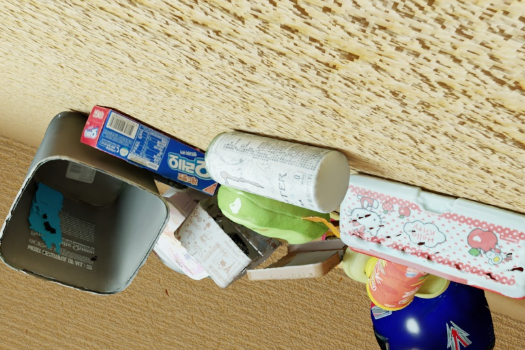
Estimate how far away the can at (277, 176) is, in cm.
58.9
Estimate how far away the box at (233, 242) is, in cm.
99.4
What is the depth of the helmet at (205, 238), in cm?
123.8
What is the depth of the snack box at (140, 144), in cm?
85.6
